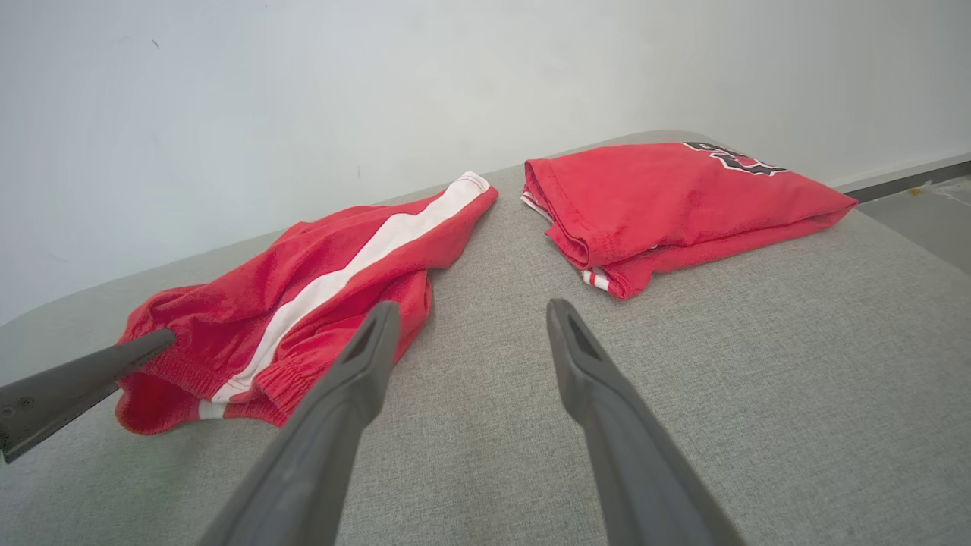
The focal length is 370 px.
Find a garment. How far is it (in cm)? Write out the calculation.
Pixel: (264, 323)
Opposite edges: (116, 410), (469, 235)
Size in the image = √((469 − 116)² + (410 − 235)²) = 394 px
True size ≈ 27.6 cm
Distance = focal length × true size ÷ size in the image = 370 × 27.6 ÷ 394 = 25.9 cm
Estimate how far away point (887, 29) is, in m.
0.56
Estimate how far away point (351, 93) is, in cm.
54.1
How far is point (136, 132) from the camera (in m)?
0.53
